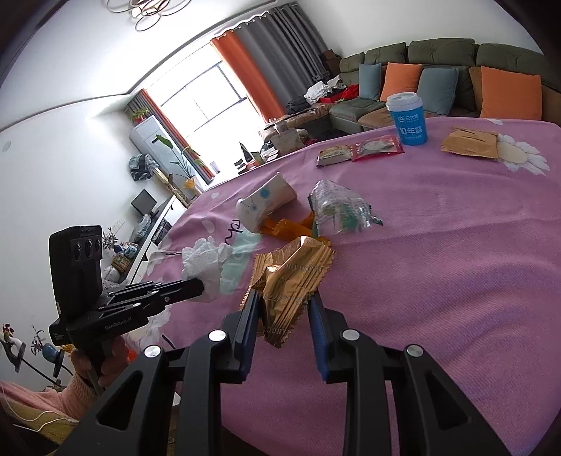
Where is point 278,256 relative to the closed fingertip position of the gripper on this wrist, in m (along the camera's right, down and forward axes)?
(-0.004, -0.028, 0.009)

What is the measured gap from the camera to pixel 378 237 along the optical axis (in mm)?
185

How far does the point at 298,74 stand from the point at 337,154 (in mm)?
3654

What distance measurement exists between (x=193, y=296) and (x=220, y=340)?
0.471ft

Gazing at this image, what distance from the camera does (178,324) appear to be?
0.240 m

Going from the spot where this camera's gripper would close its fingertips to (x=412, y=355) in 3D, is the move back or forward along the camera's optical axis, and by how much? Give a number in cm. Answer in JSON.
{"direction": "back", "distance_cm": 6.7}

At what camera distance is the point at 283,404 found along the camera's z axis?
12.3cm

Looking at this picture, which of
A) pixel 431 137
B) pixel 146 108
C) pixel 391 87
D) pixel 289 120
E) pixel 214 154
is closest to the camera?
pixel 431 137

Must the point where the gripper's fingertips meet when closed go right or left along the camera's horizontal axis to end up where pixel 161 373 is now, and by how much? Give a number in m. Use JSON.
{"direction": "left", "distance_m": 0.044}

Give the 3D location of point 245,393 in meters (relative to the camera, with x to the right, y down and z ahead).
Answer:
(-0.029, 0.121, 0.141)

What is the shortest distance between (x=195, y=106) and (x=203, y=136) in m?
0.696

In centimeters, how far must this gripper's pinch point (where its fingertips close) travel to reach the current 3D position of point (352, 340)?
6.1

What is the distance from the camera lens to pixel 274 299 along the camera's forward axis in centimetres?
11.6

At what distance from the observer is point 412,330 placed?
4.64 inches

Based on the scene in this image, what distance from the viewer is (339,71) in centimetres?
246.9

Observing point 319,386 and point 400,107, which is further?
point 400,107

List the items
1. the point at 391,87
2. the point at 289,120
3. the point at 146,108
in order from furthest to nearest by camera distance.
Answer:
the point at 146,108 > the point at 289,120 > the point at 391,87

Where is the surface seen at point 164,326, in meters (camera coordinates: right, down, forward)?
(-0.164, 0.117, 0.252)

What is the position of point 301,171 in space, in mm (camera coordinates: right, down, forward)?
(33, -123, 358)

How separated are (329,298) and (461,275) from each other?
0.111m

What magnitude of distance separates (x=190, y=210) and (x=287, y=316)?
1.591 ft

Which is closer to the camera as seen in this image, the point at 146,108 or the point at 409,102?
the point at 409,102

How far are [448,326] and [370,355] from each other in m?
0.089

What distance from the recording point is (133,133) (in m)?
2.561

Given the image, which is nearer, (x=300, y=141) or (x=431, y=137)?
(x=431, y=137)

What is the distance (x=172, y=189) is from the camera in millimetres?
2985

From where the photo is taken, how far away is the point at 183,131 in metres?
3.403
